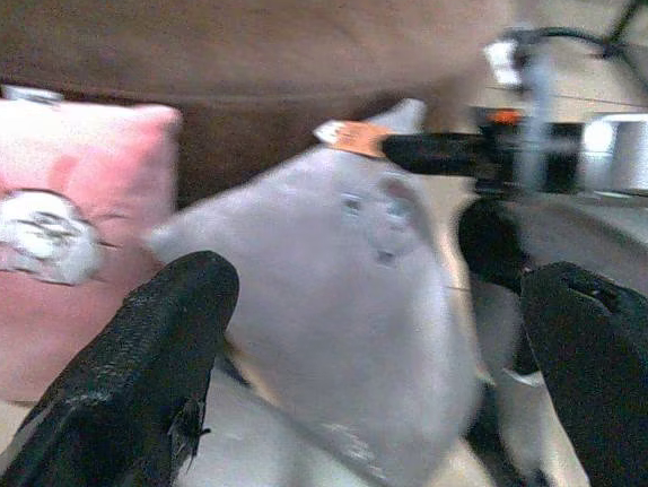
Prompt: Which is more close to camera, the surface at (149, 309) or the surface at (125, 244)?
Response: surface at (149, 309)

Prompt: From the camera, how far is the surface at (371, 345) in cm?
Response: 42.3

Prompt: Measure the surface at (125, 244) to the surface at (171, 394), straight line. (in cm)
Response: 32.9

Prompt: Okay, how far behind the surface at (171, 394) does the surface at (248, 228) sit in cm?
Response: 31.0

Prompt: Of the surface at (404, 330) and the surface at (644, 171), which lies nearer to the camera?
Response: surface at (644, 171)

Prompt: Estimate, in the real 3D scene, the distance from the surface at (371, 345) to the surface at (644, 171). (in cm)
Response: 25.5

